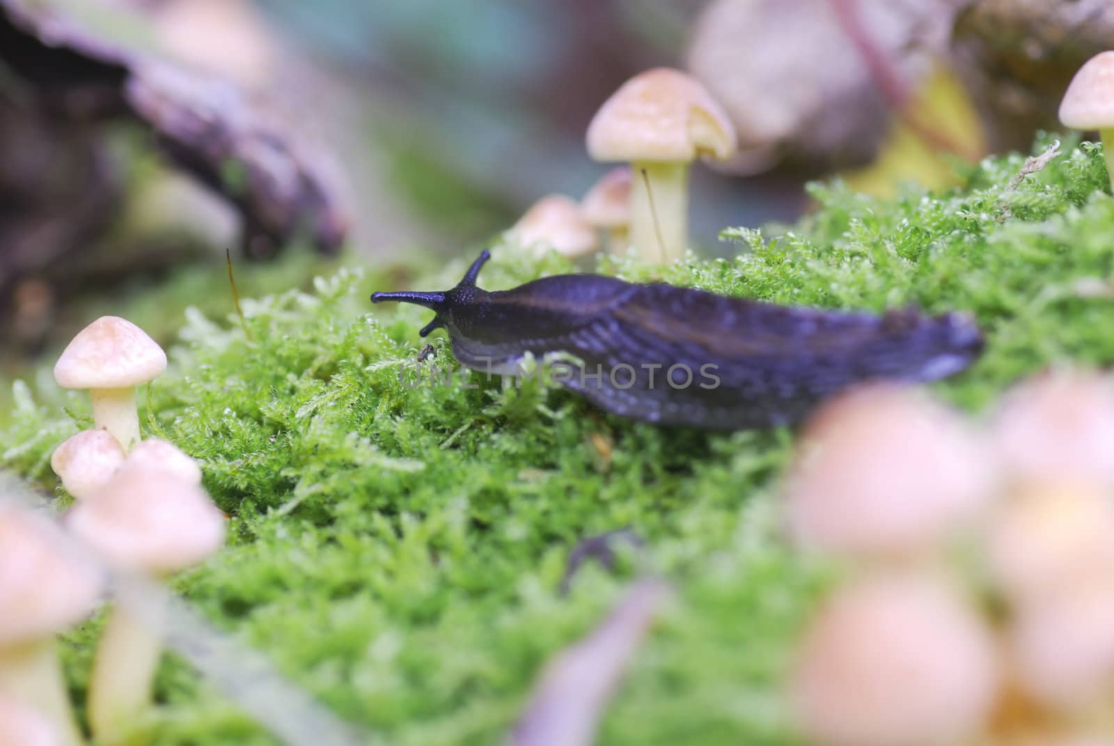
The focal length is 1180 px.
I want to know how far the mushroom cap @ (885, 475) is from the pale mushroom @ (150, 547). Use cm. ~6.5 cm
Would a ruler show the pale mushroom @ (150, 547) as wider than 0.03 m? no
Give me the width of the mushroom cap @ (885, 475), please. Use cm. ~1.6 cm
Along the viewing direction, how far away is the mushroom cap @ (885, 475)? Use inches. ~3.6 in
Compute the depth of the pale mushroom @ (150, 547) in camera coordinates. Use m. ~0.108 m
